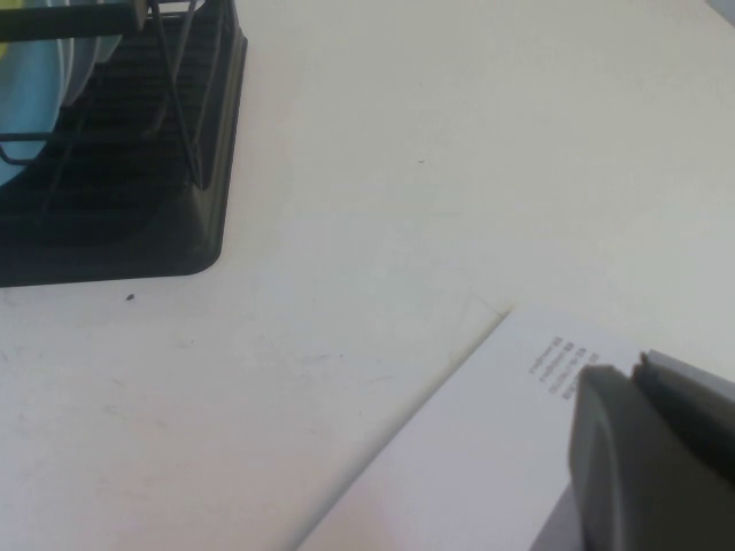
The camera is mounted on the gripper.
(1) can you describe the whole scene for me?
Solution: the view looks down on a light, slightly marked surface that's mostly bare. a black rack with light blue and other coloured dishes sits in the top left corner. at the bottom right there's a white sheet with a small block of print, partly covered by the blurry dark gripper.
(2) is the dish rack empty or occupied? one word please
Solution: occupied
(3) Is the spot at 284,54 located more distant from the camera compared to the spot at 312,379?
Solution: Yes
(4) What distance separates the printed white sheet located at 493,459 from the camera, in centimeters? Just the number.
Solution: 25.2
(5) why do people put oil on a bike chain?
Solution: it cuts down friction and helps stop rust, so the chain runs smoothly and lasts longer.
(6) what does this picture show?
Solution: a pale tabletop with part of a black dish rack holding plates at the top left, and a white sheet with some small print on it at the lower right next to a dark gripper.
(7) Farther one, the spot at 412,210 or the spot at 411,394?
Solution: spot at 412,210
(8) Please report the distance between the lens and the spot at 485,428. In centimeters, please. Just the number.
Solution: 26.3
